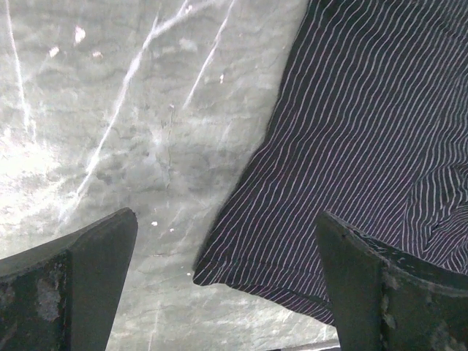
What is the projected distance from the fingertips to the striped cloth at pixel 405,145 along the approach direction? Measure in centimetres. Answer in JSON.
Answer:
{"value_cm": 8.0}
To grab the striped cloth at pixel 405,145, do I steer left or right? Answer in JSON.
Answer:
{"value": "right"}
